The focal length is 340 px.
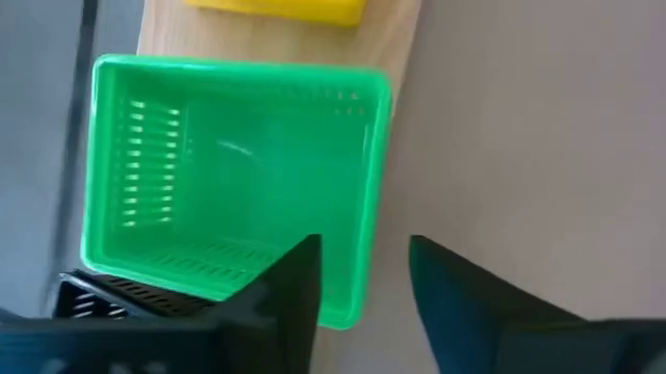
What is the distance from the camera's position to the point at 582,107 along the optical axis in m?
0.22

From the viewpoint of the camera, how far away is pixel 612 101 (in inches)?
8.48

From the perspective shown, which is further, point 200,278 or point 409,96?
point 409,96

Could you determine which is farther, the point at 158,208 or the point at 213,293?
the point at 158,208

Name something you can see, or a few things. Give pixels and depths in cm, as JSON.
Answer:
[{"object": "green basket", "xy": [234, 182], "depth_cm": 23.4}]

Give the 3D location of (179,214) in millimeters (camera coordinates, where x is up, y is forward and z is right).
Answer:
(-18, 242, -113)

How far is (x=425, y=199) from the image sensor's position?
0.25 metres

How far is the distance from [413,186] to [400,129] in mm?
44

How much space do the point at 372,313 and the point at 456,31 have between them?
21.8 cm

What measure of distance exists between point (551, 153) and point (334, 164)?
0.15 metres

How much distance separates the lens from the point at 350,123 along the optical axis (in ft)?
0.69

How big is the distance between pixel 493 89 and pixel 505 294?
20.3cm

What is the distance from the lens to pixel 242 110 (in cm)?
22.6

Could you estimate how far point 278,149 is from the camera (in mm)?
225

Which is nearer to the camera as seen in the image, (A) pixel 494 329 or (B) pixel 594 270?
(A) pixel 494 329

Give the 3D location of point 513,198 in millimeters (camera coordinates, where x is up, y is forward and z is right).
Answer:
(-6, 234, 124)

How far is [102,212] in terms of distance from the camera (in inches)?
7.65

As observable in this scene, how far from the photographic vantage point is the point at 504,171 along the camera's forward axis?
234mm
